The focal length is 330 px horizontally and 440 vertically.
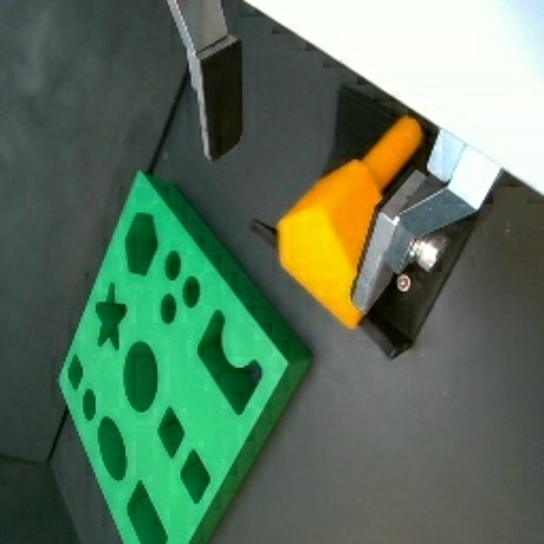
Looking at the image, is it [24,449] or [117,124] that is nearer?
[117,124]

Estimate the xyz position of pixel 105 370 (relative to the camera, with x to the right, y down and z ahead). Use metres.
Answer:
(-0.176, 0.080, 0.363)

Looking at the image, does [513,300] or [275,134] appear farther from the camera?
[275,134]

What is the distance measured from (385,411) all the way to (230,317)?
0.136m

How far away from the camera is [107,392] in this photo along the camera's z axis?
1.178ft

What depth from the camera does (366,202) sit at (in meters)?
0.190

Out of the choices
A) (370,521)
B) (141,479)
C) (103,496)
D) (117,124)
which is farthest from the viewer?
(103,496)

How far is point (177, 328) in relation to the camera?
0.311 m

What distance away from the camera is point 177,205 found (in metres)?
0.348

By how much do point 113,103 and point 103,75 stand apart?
2.3 cm

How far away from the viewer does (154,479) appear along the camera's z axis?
1.033ft

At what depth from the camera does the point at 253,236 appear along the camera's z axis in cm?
33.4

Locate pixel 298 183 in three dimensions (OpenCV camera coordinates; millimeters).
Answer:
(31, -64, 312)

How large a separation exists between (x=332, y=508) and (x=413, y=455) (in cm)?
7.6

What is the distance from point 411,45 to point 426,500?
0.252m

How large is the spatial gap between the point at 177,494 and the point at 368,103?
0.295 metres

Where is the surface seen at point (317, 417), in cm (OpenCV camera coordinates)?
(4.5, 9.3, 28.8)

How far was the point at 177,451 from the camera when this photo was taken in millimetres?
302

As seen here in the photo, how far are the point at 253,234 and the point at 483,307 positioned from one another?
0.199 m

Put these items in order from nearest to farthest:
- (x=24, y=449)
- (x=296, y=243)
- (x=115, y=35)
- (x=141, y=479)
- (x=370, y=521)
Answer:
(x=296, y=243) → (x=370, y=521) → (x=141, y=479) → (x=115, y=35) → (x=24, y=449)

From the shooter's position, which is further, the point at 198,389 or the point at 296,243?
the point at 198,389

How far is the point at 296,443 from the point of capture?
296 mm

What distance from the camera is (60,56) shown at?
1.181 ft
